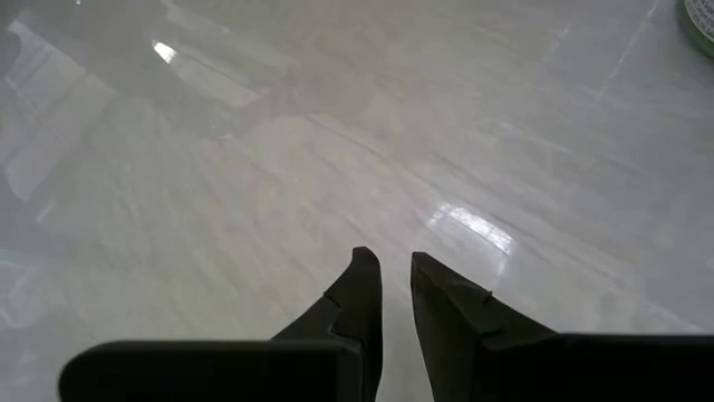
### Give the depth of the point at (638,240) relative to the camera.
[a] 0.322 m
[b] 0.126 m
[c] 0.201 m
b

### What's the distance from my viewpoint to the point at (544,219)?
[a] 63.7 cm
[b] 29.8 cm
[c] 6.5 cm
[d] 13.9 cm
d

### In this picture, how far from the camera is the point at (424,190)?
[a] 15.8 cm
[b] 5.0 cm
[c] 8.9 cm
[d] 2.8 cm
a

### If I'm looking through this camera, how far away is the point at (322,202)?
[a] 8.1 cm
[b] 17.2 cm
b

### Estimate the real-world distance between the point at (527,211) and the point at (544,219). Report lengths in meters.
0.007 m.

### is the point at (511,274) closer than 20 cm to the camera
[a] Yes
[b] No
a

